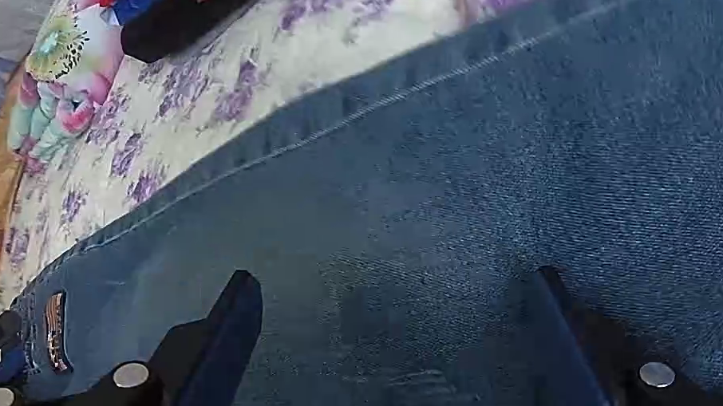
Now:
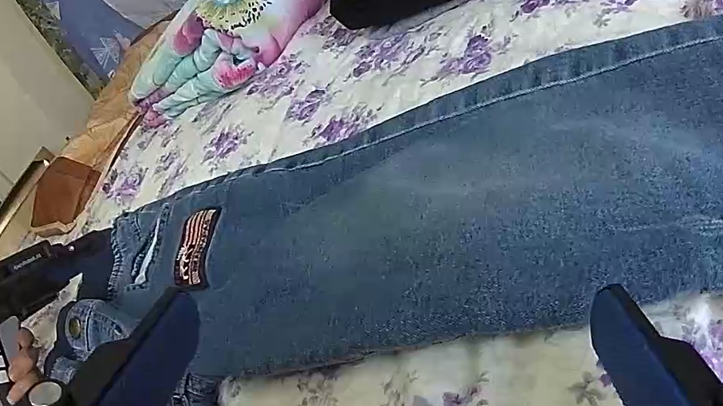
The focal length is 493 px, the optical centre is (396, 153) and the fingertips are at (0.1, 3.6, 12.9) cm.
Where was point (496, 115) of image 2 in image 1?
[234, 190]
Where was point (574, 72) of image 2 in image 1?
[303, 133]
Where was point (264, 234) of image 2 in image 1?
[98, 317]
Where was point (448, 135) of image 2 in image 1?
[202, 211]
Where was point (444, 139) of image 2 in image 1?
[200, 216]
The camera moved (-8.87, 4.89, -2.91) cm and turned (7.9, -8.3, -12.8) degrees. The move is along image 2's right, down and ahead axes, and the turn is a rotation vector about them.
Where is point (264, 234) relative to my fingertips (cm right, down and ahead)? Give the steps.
Match in image 1: (98, 317)
Lens distortion: too large to triangulate
Depth ≈ 27.9 cm
Right of the camera ≈ -7.7 cm
Down from the camera ≈ 4.7 cm
From the fingertips = (right, down, depth) - fingertips = (-7.7, 4.7, 27.9) - (0.1, 3.6, 12.9) = (-7.8, 1.1, 15.0) cm
Is that point where the fingertips would close? no
